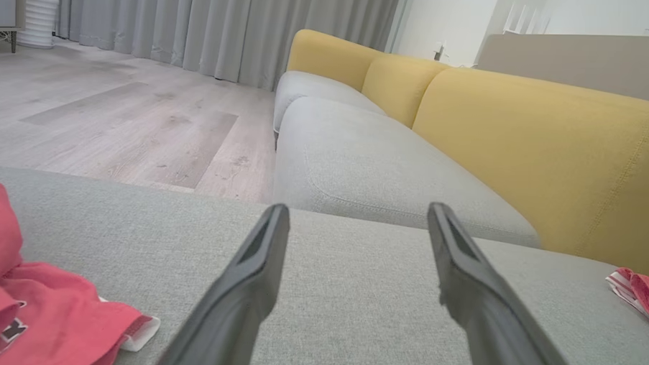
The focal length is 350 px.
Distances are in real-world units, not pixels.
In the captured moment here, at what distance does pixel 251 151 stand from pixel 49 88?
1.071 meters

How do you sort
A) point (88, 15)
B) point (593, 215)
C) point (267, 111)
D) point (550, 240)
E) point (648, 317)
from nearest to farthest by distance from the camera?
point (648, 317) → point (593, 215) → point (550, 240) → point (267, 111) → point (88, 15)

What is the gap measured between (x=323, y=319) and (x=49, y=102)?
6.252ft

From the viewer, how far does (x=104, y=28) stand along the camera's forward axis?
3.218m

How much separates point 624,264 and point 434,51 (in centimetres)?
196.9

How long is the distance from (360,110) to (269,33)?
234.2cm

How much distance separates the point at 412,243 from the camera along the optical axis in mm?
430

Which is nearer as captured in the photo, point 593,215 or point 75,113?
point 593,215

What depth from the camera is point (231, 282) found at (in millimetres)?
77

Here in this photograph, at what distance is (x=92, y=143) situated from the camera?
1368 mm

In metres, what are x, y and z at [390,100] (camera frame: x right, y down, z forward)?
(0.382, -0.474, 2.001)

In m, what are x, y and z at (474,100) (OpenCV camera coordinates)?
(0.533, -0.293, 1.205)

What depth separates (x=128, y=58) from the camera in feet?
10.424

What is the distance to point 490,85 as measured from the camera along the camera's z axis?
1.157 meters

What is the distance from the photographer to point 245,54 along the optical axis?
11.290 ft

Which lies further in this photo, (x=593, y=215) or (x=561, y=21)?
(x=561, y=21)

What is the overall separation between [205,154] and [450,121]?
3.361ft

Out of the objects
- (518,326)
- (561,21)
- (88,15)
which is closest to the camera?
(518,326)

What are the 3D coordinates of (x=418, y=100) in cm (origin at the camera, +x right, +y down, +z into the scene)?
(46.5, -40.3, 170.4)

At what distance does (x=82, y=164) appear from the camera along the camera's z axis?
1.190 metres

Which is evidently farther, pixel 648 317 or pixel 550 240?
pixel 550 240

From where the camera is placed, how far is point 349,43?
2738 millimetres

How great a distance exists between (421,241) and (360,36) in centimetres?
340.7
